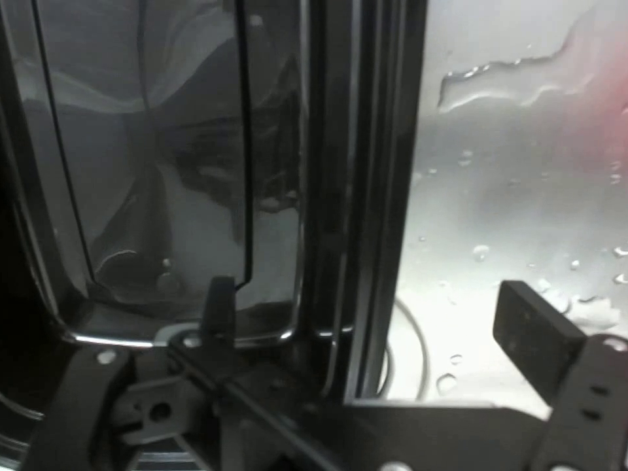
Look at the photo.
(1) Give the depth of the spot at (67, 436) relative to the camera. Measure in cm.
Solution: About 8.1 cm from the camera.
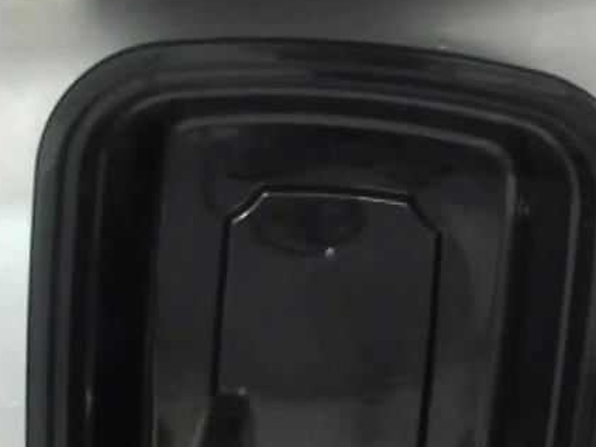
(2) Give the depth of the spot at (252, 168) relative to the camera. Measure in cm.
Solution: About 29.1 cm from the camera.
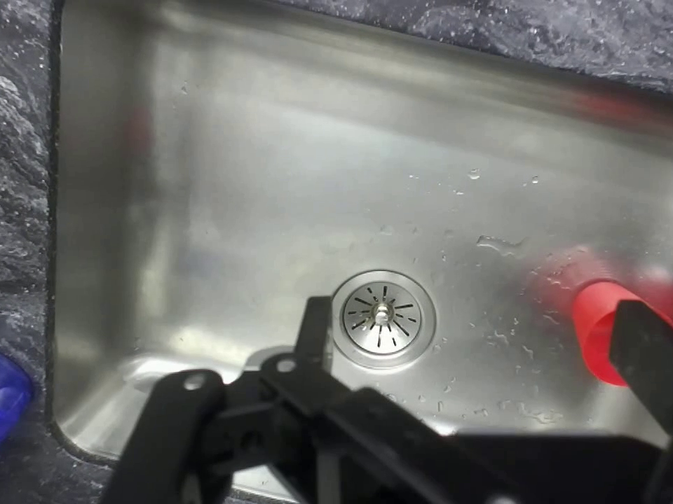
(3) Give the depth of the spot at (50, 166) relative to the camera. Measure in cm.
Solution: About 40.6 cm from the camera.
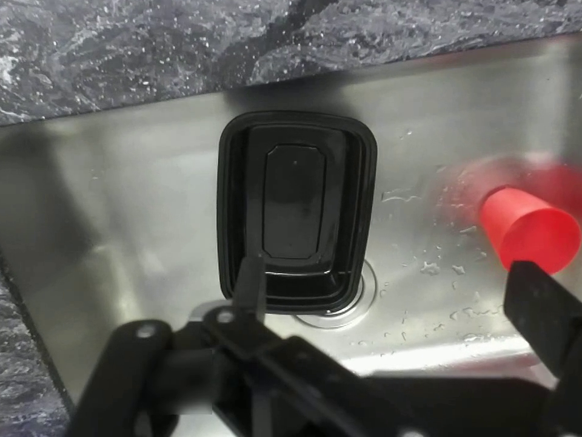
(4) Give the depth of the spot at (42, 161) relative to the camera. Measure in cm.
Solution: About 44.4 cm from the camera.
